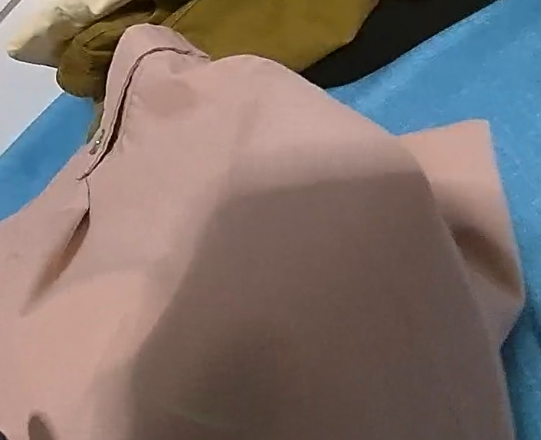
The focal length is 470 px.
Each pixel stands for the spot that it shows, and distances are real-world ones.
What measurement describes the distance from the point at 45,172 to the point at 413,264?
1.211 feet

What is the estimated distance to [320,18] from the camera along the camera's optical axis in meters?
0.18

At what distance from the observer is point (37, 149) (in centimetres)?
38.8

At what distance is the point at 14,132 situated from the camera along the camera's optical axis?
0.39 meters

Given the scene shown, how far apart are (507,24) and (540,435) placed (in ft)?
0.48

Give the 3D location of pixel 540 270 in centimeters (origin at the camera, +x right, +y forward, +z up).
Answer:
(8.1, 12.5, -1.0)

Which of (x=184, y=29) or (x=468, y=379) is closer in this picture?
(x=468, y=379)

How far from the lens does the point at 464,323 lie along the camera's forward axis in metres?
0.09

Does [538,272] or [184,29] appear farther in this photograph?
[184,29]

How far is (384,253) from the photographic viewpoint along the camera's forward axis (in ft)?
0.28

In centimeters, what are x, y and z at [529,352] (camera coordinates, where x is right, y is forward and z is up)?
(7.3, 11.3, -3.1)

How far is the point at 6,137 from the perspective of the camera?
39.3 centimetres

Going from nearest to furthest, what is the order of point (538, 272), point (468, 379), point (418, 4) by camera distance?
point (468, 379) → point (538, 272) → point (418, 4)

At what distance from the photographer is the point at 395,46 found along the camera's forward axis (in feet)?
0.60

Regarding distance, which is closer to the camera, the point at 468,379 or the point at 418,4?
the point at 468,379

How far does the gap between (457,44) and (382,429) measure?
152mm

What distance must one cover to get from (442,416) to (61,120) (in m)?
0.38

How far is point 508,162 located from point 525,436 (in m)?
0.09

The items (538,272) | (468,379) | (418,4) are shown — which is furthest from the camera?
(418,4)

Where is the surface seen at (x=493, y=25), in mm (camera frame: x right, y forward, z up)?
(93, 167, 81)

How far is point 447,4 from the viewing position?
17.2 cm

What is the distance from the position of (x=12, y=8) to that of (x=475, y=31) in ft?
1.05

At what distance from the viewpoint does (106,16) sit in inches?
8.66
